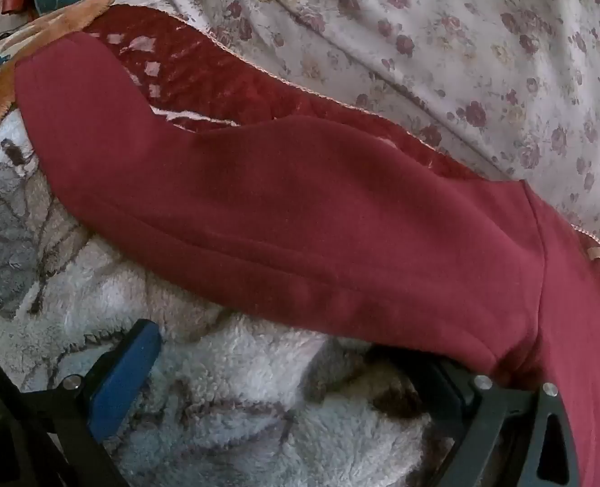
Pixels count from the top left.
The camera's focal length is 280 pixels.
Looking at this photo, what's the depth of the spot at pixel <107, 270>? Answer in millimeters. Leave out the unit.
116
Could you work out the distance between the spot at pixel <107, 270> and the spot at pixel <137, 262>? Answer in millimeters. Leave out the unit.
20
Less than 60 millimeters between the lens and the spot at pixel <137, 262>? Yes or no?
No
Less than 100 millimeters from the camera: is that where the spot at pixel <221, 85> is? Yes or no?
No
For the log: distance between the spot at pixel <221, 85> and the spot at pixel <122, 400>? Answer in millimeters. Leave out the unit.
255
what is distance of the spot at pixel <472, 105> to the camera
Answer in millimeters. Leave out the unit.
208
